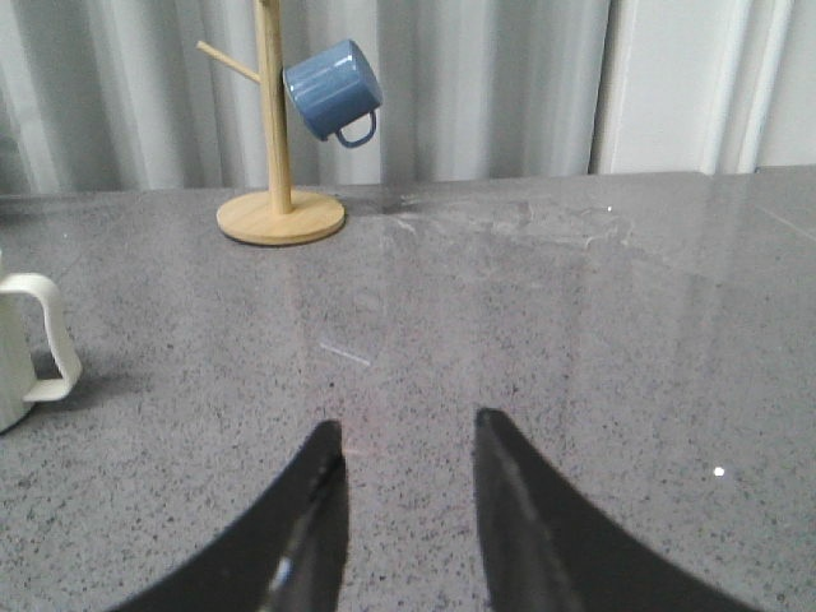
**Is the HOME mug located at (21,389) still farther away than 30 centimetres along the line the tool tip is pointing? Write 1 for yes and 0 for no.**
0

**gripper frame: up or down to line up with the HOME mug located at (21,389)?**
down

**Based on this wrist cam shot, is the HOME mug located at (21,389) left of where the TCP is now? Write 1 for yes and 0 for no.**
1

